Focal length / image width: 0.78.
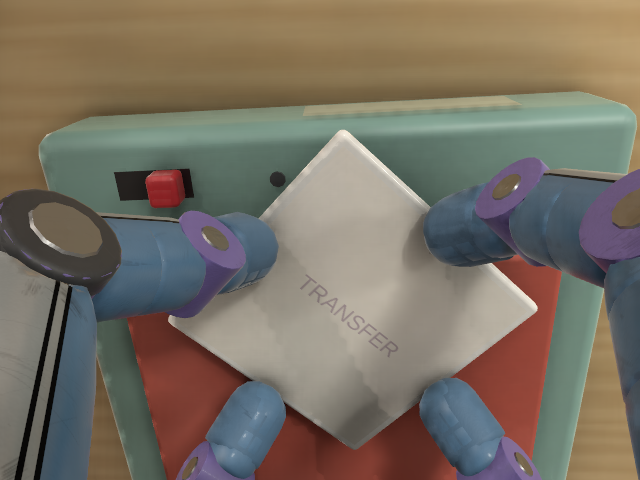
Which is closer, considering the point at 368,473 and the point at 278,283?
the point at 278,283

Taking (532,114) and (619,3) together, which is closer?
(532,114)

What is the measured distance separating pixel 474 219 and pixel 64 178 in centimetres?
14.7

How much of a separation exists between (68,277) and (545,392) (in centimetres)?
20.8

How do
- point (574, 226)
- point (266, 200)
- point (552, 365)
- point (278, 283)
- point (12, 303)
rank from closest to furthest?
point (12, 303) → point (574, 226) → point (278, 283) → point (266, 200) → point (552, 365)

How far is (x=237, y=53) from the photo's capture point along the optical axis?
0.210 m

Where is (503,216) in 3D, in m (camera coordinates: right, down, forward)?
(0.043, -0.005, 0.118)

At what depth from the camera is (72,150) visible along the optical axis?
0.183m

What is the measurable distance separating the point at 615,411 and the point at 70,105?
32.3cm

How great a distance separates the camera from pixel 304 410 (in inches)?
7.56

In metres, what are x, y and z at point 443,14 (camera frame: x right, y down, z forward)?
(0.050, -0.091, 0.202)

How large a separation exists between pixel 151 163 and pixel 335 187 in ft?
0.242

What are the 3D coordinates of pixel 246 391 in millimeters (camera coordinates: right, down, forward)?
(-26, 53, 176)

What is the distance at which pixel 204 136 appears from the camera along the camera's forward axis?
7.11 inches

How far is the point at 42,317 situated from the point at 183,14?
169mm

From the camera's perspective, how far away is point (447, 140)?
178 mm

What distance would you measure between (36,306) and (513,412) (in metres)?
0.199

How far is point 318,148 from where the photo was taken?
18.0 cm

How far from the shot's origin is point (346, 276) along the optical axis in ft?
0.546

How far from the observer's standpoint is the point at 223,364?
208 millimetres

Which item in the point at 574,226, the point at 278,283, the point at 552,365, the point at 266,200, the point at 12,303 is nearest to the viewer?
the point at 12,303

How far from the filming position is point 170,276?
0.351ft

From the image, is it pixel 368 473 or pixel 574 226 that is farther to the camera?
pixel 368 473
